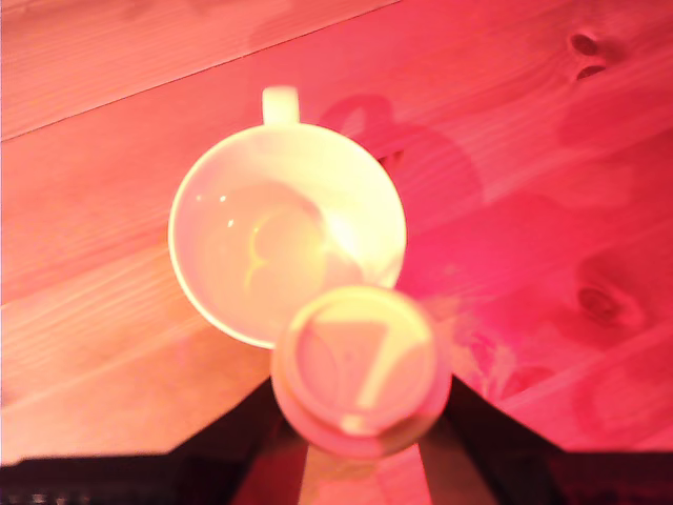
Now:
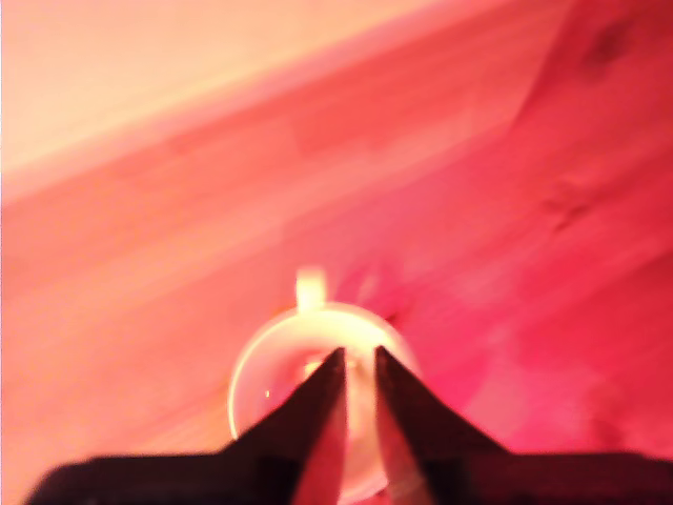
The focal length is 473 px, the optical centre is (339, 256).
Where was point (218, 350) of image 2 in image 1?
[169, 181]
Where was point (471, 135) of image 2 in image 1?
out of view
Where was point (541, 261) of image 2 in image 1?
[558, 110]
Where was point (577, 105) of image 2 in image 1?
out of view
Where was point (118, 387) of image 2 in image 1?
[46, 213]
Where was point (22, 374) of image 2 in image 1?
out of view
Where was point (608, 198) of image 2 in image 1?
[643, 45]
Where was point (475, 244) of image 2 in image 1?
[486, 84]
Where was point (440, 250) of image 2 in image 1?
[443, 87]
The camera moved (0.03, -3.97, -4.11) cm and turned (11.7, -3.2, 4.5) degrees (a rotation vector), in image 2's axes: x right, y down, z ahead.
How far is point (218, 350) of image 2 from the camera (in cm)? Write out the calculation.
In image 1: (169, 181)
Lens distortion: small
With the camera's turn undone = (169, 181) rotated by (-11.7, 3.2, -4.5) degrees = (198, 291)
Disparity in y = 291 - 350 = -59 px
Pixels from centre = 291 - 256 = 35 px
Depth = (focal length · move down - pixels from centre · move ahead) / disparity = (473 · (-3.97) - 35 · (-4.11)) / (-59) = (-1877.81 - (-143.85)) / (-59) = -1733.96 / (-59) = 29.4 cm
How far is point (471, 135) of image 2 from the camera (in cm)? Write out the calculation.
In image 1: out of view, so can't triangulate
Depth by eye ≈ 34.7 cm
